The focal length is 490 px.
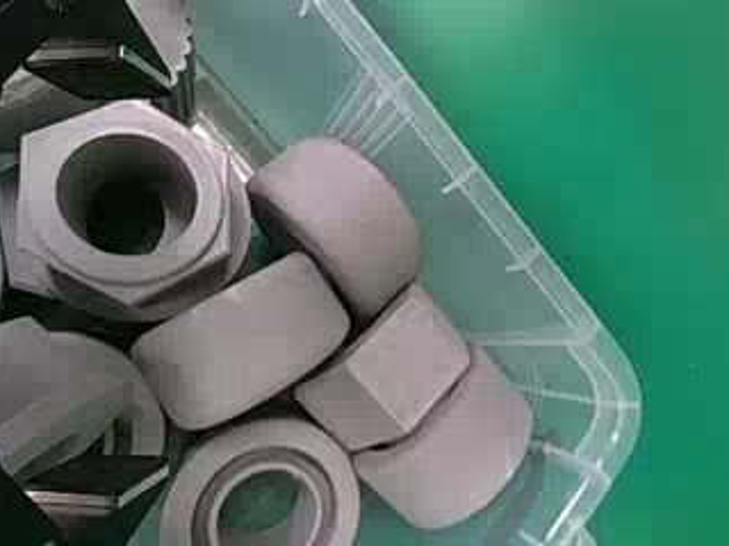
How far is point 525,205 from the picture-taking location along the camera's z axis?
1.282 feet

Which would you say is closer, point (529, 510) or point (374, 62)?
point (374, 62)

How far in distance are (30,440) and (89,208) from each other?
0.131m

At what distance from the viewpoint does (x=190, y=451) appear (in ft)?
0.850

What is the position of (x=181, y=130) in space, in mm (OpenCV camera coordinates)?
(-76, -60, 214)

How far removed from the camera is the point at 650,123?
0.437 metres

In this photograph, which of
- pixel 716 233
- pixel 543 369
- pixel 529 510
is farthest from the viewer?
pixel 716 233

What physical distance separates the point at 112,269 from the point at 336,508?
165 mm

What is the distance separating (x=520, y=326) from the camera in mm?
255

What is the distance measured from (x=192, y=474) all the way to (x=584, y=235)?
0.339m

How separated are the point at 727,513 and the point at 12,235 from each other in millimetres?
570

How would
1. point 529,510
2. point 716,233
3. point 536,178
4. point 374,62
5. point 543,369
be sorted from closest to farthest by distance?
point 374,62 < point 529,510 < point 543,369 < point 536,178 < point 716,233

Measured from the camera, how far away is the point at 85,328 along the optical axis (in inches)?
10.57

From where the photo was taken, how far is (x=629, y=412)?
22.4 centimetres

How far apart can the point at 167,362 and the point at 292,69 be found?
0.151 metres

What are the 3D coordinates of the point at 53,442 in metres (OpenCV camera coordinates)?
(-0.106, 0.058, 0.176)

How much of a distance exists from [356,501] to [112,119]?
0.219 metres

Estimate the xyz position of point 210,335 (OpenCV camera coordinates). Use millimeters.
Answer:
(-65, 27, 217)

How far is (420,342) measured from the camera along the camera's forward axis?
0.819 ft

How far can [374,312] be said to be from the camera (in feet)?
0.865

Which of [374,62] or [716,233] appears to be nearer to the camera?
[374,62]

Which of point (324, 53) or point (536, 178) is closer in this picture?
point (324, 53)

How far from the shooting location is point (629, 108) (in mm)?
432
